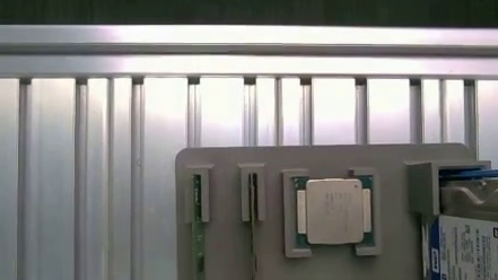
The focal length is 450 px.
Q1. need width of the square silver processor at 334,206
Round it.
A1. 0.04 meters

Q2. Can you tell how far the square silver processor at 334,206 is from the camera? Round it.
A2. 0.29 meters

